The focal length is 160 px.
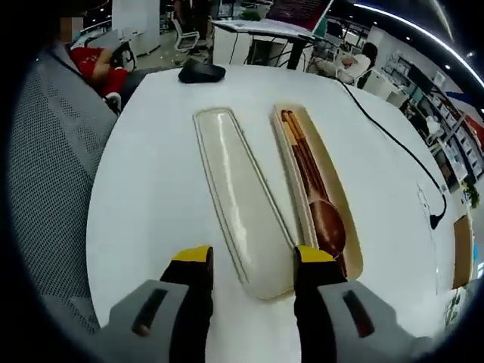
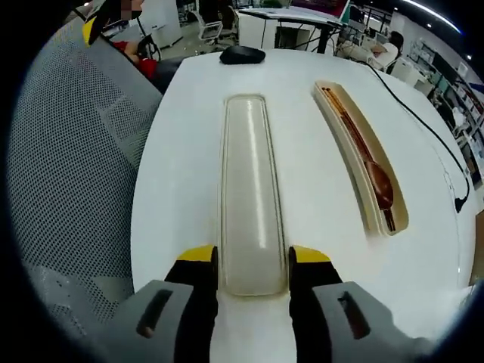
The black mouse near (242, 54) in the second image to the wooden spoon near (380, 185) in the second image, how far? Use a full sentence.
The 3D distance between the black mouse near (242, 54) in the second image and the wooden spoon near (380, 185) in the second image comes to 331 mm.
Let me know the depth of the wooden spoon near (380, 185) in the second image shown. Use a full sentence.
The estimated depth of the wooden spoon near (380, 185) in the second image shown from the camera is 125 mm.
